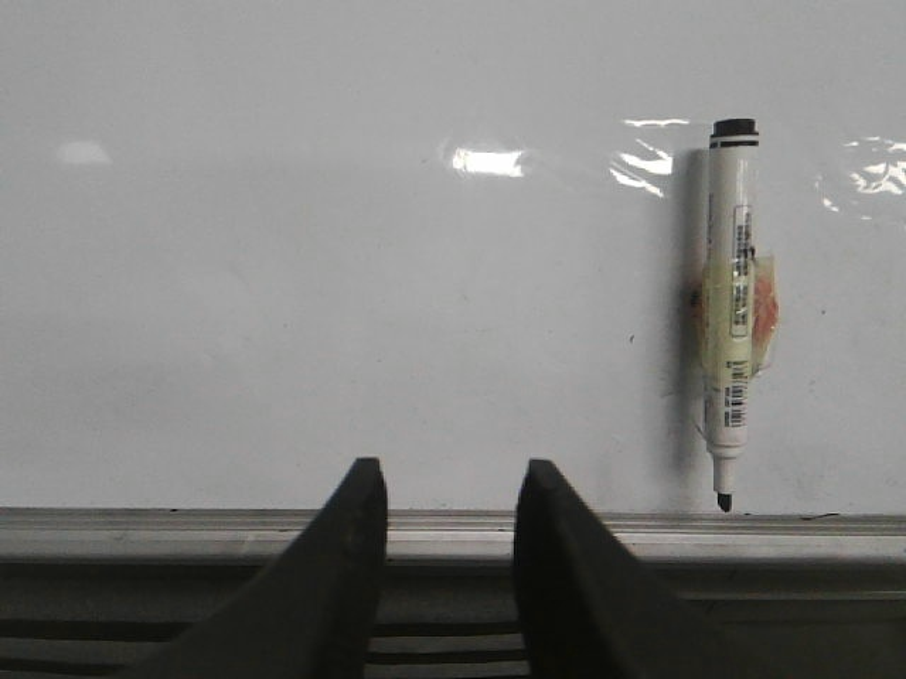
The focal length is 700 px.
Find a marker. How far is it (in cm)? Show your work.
Pixel: (728, 289)
Edge pixels: (722, 508), (733, 119)
Span in pixels = sqrt((733 - 722)^2 + (508 - 119)^2) = 389 px
Actual span: about 13.7 cm
Distance from the camera = focal length * actual span / span in pixels = 700 * 13.7 / 389 = 24.7 cm
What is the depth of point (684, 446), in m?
0.28
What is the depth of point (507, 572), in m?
0.28
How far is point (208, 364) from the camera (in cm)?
26.0
